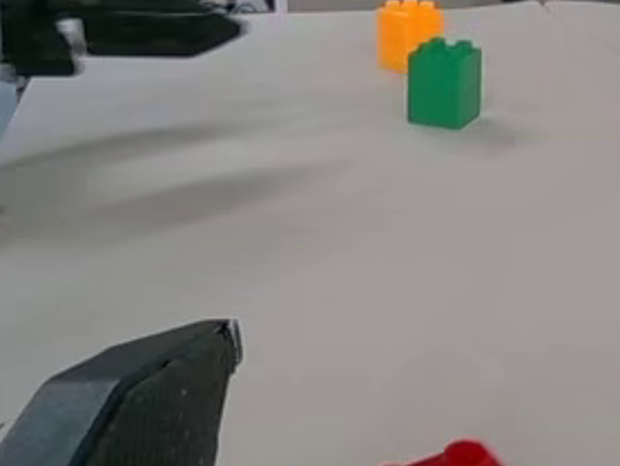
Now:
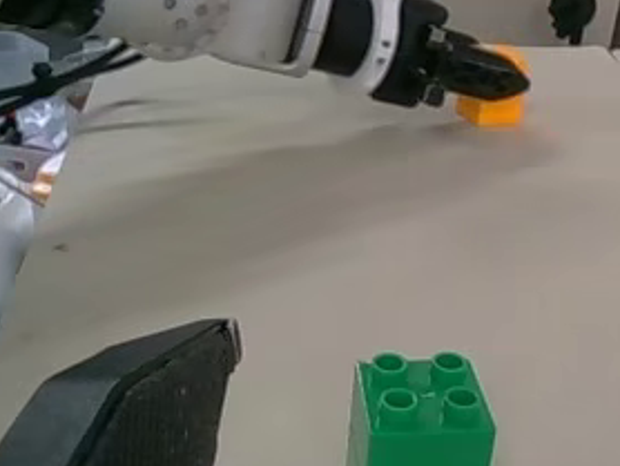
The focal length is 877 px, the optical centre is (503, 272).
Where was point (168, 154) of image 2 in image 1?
[104, 130]
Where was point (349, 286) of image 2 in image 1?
[274, 218]
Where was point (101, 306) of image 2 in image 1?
[38, 255]
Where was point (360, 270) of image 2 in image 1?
[285, 205]
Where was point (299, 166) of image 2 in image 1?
[231, 127]
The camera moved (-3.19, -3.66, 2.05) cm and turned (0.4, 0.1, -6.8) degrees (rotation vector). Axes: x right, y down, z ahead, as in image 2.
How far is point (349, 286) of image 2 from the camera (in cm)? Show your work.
Match in image 1: (274, 218)
Lens distortion: small
Corrected for the turn = (274, 218) rotated by (-0.4, -0.1, 6.8) degrees = (280, 197)
Disparity in y = 197 − 286 = -89 px
Pixels from centre = 197 − 272 = -75 px
Depth = (focal length × move down − pixels from centre × move ahead) / disparity = (877 × (-3.66) − (-75) × 2.05) / (-89) = (-3209.82 − (-153.75)) / (-89) = -3056.07 / (-89) = 34.3 cm
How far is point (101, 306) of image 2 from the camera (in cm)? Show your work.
Match in image 1: (38, 255)
Lens distortion: small
Corrected for the turn = (38, 255) rotated by (-0.4, -0.1, 6.8) degrees = (41, 206)
Disparity in y = 206 − 306 = -100 px
Pixels from centre = 206 − 272 = -66 px
Depth = (focal length × move down − pixels from centre × move ahead) / disparity = (877 × (-3.66) − (-66) × 2.05) / (-100) = (-3209.82 − (-135.3)) / (-100) = -3074.52 / (-100) = 30.7 cm
